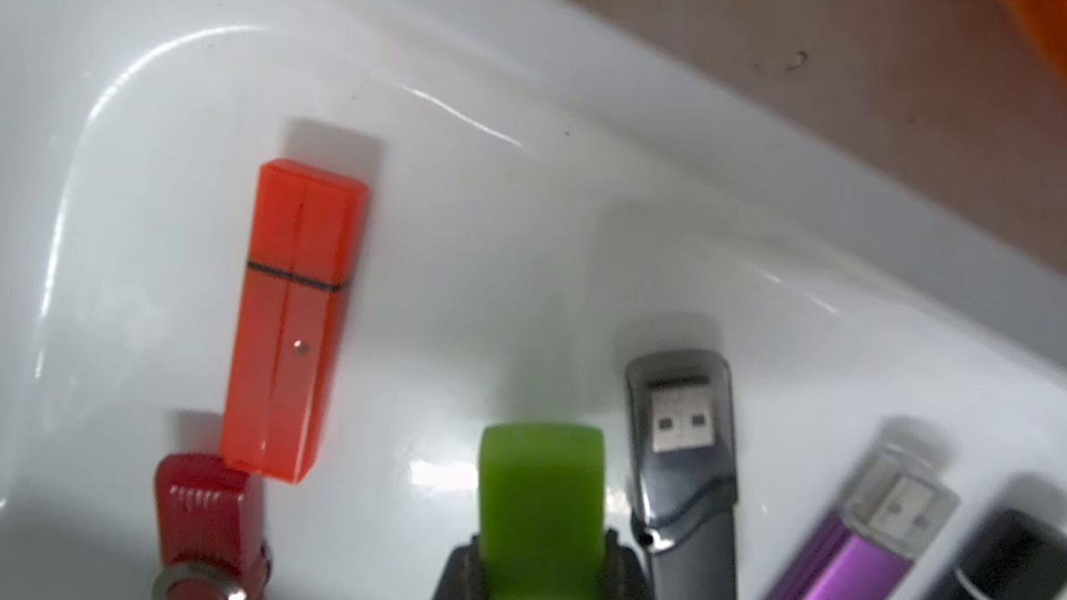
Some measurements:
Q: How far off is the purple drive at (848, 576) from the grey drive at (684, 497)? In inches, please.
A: 1.6
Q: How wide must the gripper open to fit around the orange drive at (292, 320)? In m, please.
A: 0.018
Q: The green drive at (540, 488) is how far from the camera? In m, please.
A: 0.081
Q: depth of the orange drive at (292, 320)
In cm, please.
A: 10.5
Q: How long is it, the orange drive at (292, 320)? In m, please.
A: 0.056
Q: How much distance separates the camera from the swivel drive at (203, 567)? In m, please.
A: 0.117
